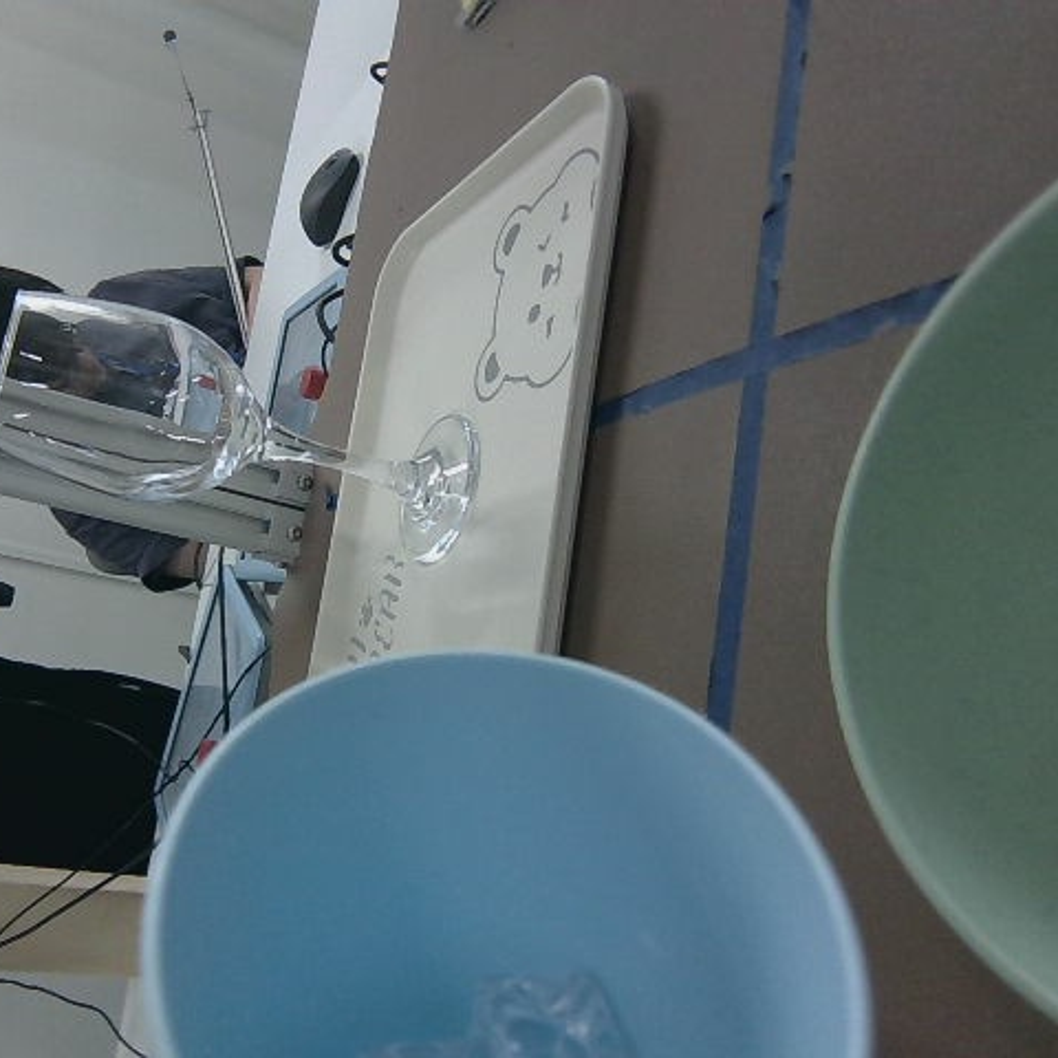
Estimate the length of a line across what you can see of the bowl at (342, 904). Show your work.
True size ~ 9.7 cm
Opposite edges: (157, 855), (823, 855)
Apparent size = 823 - 157 = 666 px
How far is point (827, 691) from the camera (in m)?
0.252
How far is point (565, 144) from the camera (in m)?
0.440
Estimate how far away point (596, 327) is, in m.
0.373
